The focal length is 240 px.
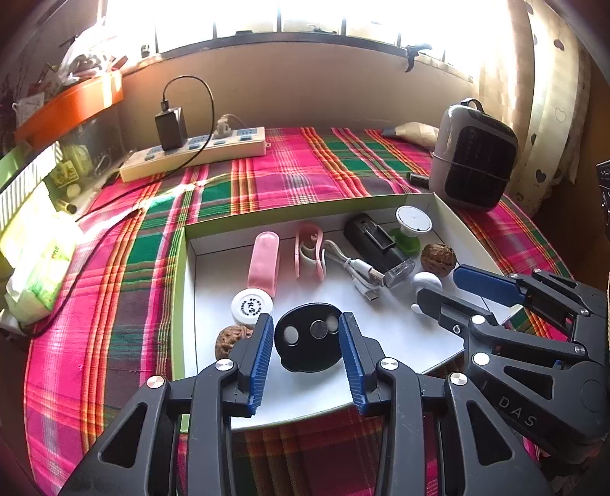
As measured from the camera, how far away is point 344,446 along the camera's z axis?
102 millimetres

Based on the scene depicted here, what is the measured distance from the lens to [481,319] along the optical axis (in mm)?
88

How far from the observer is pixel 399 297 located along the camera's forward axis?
0.558 feet

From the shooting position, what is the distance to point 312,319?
12.9cm

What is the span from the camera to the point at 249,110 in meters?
0.43

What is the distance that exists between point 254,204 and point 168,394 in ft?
0.68

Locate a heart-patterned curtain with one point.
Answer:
[549, 95]

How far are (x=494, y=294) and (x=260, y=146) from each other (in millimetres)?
335

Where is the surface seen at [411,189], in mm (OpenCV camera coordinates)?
(139, -91, 274)

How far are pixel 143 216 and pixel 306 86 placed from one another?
0.42m

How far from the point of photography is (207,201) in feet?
0.80

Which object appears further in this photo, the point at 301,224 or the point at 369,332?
the point at 301,224

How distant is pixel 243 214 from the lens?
174 mm

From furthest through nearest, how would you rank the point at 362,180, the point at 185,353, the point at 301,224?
the point at 362,180, the point at 301,224, the point at 185,353

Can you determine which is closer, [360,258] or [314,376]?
[314,376]

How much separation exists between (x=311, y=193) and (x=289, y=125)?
0.32 meters

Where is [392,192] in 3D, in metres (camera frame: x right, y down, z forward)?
(0.107, -0.082, 0.268)

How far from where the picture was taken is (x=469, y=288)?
0.14 m
